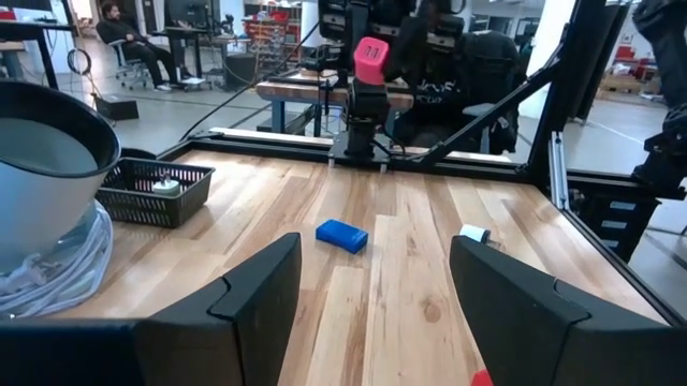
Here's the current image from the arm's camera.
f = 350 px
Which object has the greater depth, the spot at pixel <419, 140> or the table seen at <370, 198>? The spot at pixel <419, 140>.
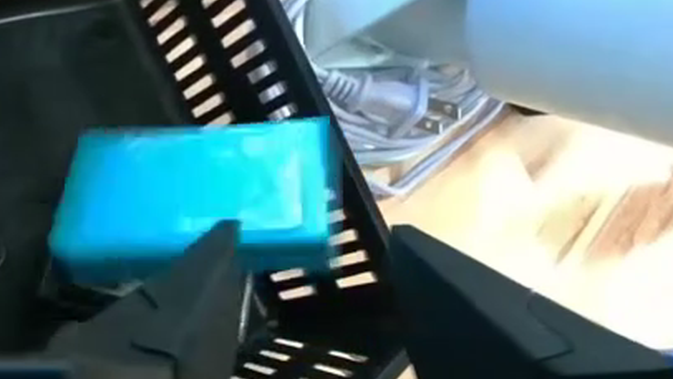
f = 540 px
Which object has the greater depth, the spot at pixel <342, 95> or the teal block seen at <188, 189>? The spot at pixel <342, 95>.
